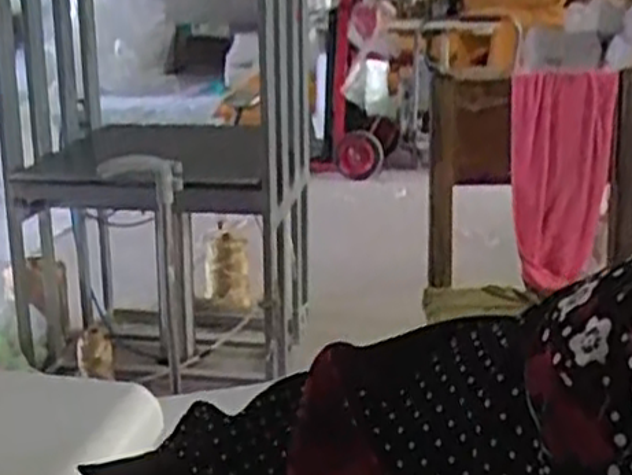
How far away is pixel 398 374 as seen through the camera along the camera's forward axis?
32.2 centimetres

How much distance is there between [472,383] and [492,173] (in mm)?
1349

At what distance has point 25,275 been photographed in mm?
2207

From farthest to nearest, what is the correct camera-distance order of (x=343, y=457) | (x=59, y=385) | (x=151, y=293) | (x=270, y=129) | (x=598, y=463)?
(x=151, y=293) > (x=270, y=129) > (x=59, y=385) > (x=343, y=457) > (x=598, y=463)

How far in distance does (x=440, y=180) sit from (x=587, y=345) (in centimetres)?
130.3

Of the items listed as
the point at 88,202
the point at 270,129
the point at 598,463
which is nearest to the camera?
the point at 598,463

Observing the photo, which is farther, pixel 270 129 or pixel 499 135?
pixel 270 129

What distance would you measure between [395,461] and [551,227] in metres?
1.34

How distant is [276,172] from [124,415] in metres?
1.21

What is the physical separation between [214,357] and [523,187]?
0.89 m

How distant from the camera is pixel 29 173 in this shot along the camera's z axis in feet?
6.51

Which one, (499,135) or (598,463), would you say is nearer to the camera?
(598,463)

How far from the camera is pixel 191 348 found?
2.03 metres

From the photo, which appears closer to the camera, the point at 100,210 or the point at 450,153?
the point at 450,153

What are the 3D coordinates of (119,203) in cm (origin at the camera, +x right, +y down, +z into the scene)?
(-48.0, -8.2, 215.8)

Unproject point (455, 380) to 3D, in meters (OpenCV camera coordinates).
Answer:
(0.047, 0.049, 0.305)

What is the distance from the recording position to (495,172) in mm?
1604

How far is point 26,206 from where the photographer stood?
2090 millimetres

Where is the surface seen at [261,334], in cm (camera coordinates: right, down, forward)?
(-13.7, 24.1, 222.2)

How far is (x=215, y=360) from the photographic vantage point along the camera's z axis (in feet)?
6.85

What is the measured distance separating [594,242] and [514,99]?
310 mm

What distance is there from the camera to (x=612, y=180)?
5.151ft

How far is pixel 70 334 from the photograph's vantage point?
241.1 centimetres
